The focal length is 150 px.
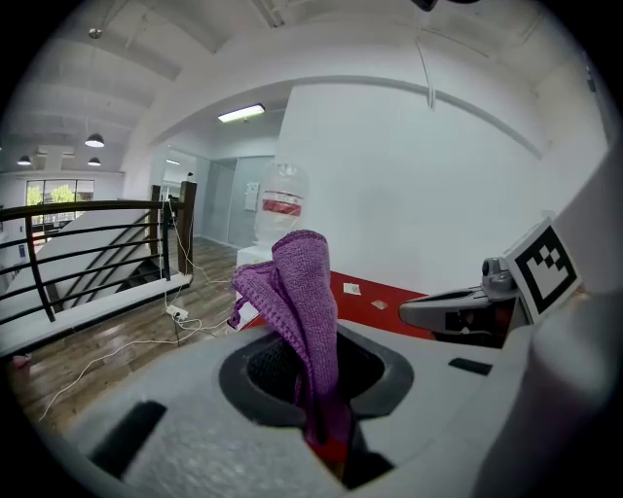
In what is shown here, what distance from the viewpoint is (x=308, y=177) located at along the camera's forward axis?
2.536 ft

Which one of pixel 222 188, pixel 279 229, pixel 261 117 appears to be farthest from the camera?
pixel 222 188

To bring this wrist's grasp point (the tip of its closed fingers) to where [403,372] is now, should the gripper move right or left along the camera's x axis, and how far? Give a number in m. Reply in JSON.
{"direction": "right", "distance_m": 0.028}

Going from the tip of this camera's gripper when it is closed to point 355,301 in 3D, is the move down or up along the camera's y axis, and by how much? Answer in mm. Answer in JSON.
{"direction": "down", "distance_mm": 185}

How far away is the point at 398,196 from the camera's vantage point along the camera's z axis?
2.535ft

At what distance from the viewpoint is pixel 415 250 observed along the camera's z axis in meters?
0.781

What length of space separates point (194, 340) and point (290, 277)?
1.490 m

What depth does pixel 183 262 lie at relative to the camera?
158.7 centimetres

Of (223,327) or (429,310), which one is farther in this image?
(223,327)

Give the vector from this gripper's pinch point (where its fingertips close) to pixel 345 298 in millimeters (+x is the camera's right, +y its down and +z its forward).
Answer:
(143, 174, 524)

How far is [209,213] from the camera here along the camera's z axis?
3870mm

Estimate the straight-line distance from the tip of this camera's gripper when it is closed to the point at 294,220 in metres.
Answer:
0.665

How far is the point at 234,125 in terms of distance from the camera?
2838 millimetres

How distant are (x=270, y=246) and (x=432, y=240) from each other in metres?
0.946

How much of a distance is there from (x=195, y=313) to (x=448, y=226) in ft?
7.441

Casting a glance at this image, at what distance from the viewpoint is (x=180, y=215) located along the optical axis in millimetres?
1432

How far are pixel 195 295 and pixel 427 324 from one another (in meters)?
2.147

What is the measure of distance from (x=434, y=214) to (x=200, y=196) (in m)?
5.245

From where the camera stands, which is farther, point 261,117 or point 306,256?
point 261,117

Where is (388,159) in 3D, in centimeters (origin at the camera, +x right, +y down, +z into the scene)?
(47.1, -54.3, 75.5)

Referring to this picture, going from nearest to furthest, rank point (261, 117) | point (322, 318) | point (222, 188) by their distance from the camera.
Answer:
point (322, 318)
point (261, 117)
point (222, 188)

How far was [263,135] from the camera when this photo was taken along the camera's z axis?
2.879m

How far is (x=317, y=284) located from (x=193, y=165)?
16.511 ft

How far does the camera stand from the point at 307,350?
0.071m

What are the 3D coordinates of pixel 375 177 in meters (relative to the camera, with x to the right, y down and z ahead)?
(0.384, -0.425, 0.796)

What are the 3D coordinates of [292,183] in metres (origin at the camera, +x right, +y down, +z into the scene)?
(-0.092, -0.314, 0.676)

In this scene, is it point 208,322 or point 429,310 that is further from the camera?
point 208,322
